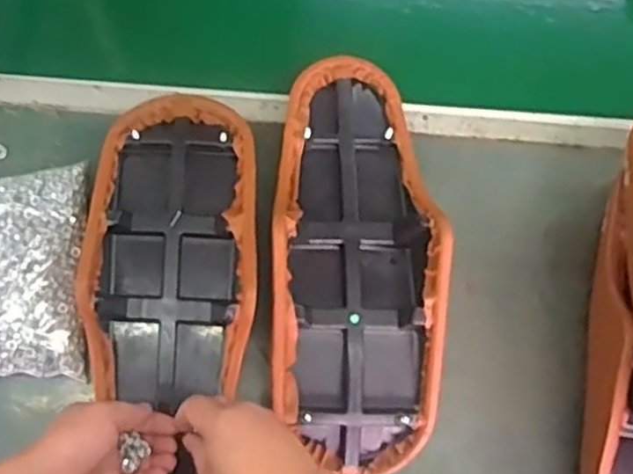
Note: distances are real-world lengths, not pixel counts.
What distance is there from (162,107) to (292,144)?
0.170 metres

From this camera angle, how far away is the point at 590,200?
0.911 metres

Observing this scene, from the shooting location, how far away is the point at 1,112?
0.842 metres

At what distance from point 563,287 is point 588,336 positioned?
2.55 inches

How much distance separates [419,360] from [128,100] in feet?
1.547

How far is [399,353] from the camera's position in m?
0.775

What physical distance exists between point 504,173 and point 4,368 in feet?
2.084

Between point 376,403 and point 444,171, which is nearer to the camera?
point 376,403

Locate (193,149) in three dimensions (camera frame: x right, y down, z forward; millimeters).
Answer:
(-143, -102, 801)

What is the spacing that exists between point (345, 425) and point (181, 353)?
193mm

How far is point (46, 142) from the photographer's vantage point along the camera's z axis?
85.0cm

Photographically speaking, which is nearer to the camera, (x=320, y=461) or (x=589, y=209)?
(x=320, y=461)

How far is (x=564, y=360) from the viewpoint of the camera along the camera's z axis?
84.3 centimetres

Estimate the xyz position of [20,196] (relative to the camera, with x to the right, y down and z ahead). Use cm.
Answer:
(-34.1, -4.7, 77.0)

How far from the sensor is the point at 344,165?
814mm

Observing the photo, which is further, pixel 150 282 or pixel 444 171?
pixel 444 171

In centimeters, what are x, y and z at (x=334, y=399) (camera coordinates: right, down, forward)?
(1.7, 17.5, 76.4)

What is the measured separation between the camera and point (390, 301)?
78.1 cm

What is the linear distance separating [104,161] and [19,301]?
0.603 ft

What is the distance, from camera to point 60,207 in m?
0.785

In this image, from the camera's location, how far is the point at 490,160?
0.904 m
